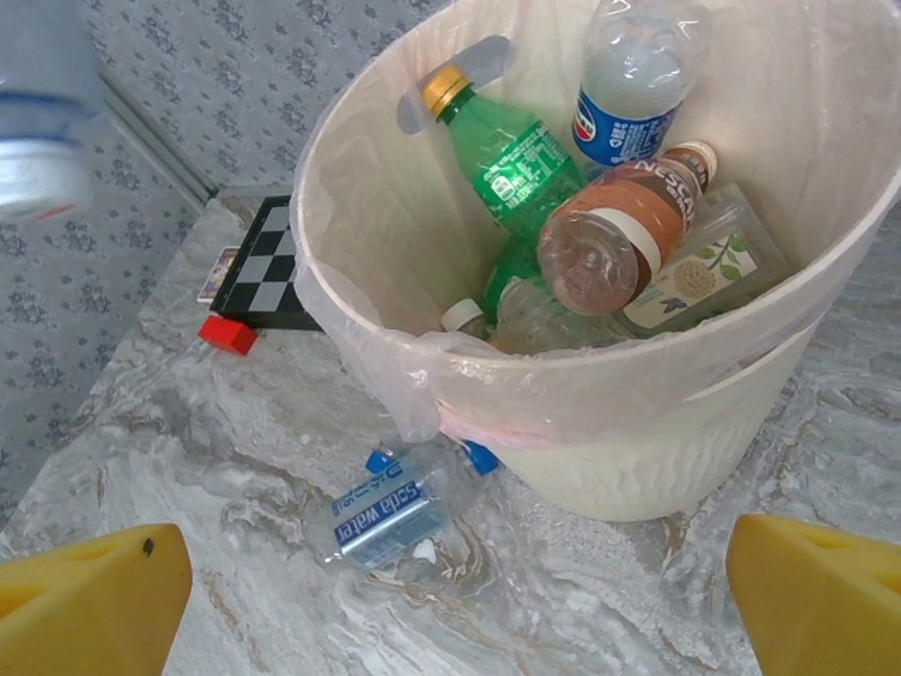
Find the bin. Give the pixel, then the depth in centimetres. (676, 438), 25 cm
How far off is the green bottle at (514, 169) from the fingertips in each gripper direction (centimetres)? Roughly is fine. 4 to the right / 2 up / 27 forward
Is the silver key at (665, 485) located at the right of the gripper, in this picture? not in the image
